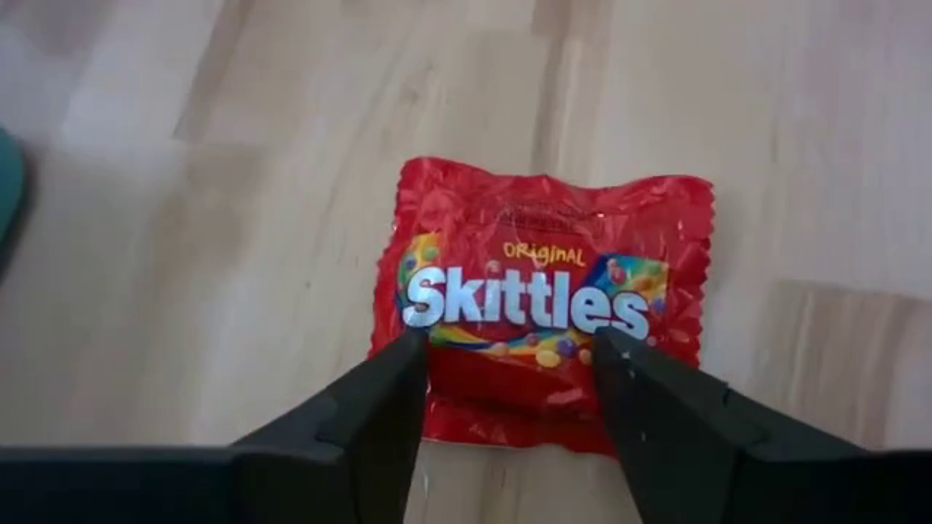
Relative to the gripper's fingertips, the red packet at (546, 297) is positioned 0.007 m to the right, 0.012 m up and 0.003 m forward.
